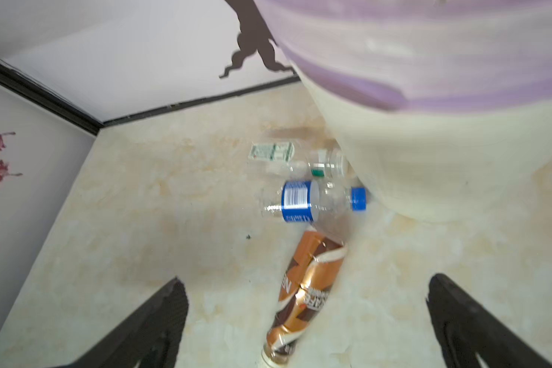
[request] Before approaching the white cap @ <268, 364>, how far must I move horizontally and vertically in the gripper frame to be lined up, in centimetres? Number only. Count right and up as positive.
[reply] (-4, -25)
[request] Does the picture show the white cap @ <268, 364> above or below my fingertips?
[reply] below
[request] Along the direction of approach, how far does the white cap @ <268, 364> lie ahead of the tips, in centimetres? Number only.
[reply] 9
